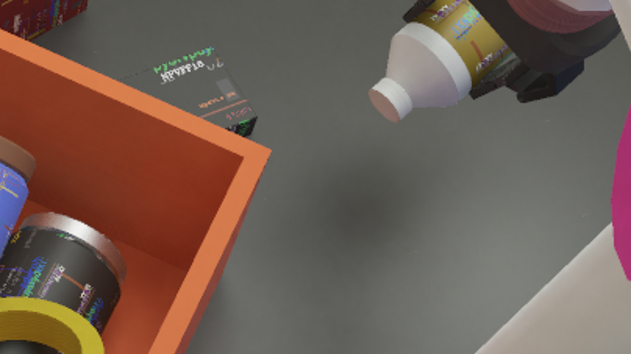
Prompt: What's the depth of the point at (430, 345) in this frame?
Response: 110.1 centimeters

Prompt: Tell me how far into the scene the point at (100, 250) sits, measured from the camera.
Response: 98.2 centimeters

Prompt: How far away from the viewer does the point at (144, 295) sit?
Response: 106.1 centimeters

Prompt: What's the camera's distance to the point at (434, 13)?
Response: 103.7 centimeters

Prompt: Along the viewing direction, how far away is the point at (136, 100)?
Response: 94.6 centimeters

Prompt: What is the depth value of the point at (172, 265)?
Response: 108.0 centimeters

